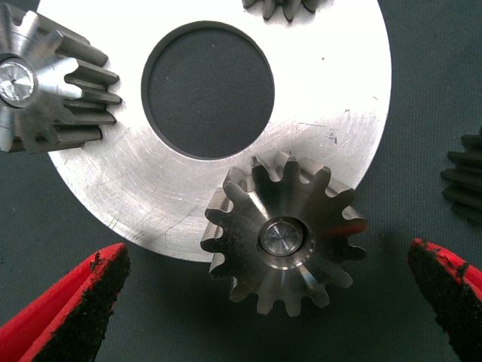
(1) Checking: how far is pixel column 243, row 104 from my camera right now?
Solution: 11.9 cm
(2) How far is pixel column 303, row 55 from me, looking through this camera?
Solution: 10.9 cm
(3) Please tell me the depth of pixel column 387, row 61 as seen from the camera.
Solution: 10.9 cm
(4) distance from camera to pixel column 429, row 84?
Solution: 11.7 cm
